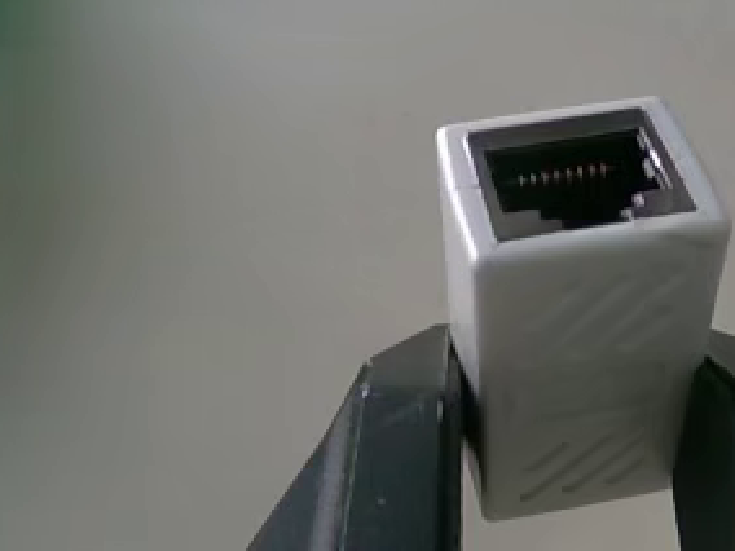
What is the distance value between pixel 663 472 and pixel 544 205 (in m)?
0.029

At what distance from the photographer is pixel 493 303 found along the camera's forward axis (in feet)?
0.253

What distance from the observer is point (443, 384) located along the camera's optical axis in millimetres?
82

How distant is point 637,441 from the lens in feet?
0.288

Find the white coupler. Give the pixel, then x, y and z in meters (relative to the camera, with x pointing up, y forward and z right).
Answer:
(583,291), at (-0.001, 0.077, 0.016)

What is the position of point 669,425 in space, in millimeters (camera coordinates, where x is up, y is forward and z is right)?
(-13, 87, 26)

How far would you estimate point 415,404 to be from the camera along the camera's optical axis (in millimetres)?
79

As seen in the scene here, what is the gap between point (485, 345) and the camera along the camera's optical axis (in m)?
0.080

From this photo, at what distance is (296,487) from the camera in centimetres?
7.2

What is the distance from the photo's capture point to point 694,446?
0.084 metres

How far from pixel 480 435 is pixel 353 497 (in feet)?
0.070

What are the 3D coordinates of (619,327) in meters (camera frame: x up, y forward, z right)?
(-0.004, 0.079, 0.020)

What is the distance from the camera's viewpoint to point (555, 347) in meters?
0.080
